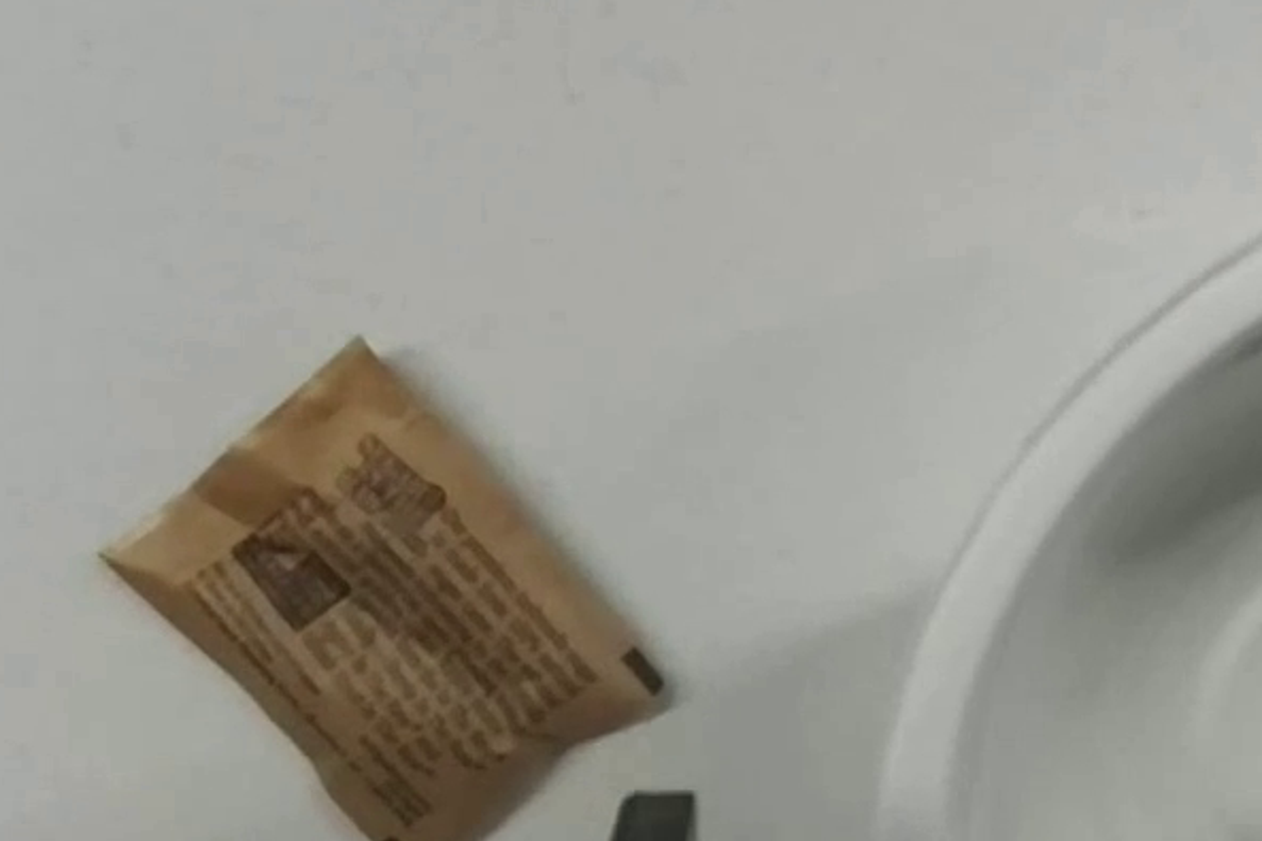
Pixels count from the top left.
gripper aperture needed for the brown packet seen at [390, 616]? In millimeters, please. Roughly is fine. roughly 61 mm
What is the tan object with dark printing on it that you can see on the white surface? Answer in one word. Packet
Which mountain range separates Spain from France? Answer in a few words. The Pyrenees
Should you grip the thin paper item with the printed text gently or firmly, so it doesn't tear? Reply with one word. Gently
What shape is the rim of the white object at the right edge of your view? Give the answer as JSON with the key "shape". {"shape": "round"}
